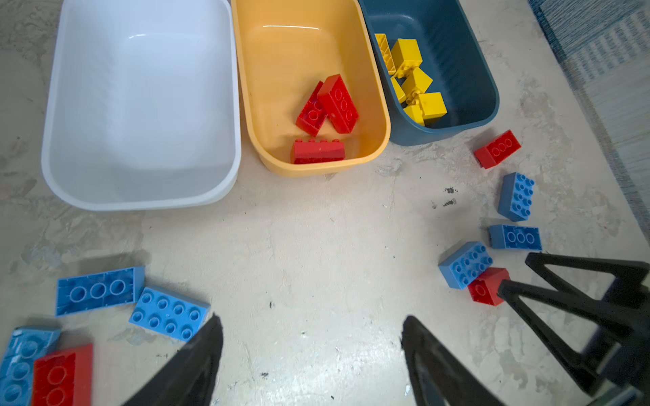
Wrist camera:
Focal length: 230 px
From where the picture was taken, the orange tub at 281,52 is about 0.329 metres away.
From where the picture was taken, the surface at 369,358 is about 0.267 metres away.
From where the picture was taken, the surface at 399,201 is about 0.320 metres away.
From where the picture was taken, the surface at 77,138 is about 0.222 metres away.
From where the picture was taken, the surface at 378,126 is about 0.277 metres away.
